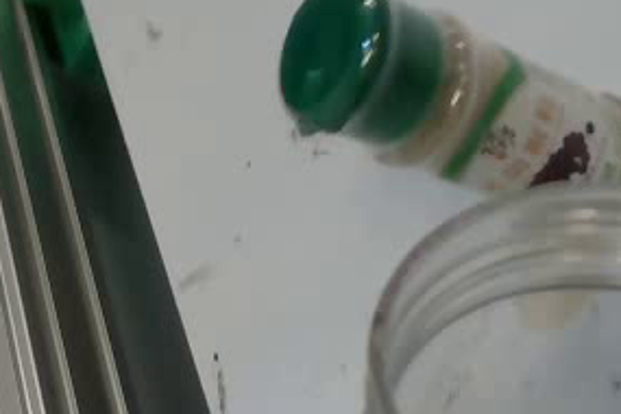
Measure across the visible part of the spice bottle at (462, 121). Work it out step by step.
Physical size ≈ 3.5 cm
Opposite edges: (436, 176), (501, 44)
Apparent size = sqrt((501 - 436)^2 + (176 - 44)^2) = 147 px
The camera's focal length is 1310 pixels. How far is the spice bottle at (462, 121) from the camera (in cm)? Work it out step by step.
Depth = focal length * physical size / apparent size = 1310 * 3.5 / 147 = 31.2 cm
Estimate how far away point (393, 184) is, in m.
0.44
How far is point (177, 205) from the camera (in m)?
0.55
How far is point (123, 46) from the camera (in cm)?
61.6
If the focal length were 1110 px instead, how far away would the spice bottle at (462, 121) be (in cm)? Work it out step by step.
Depth = focal length * physical size / apparent size = 1110 * 3.5 / 147 = 26.4 cm
